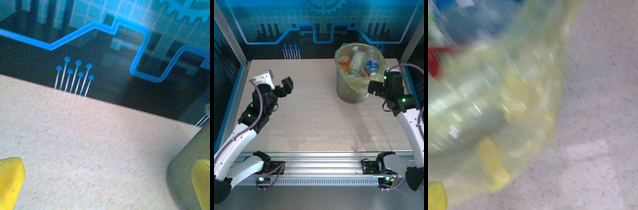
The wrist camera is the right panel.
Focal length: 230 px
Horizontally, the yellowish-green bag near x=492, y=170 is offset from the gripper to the left.
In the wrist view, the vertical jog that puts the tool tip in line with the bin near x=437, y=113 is 1.0 inches up.
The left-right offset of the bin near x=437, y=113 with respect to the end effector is 2.2 inches to the left.
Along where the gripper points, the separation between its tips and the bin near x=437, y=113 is 0.9 inches.
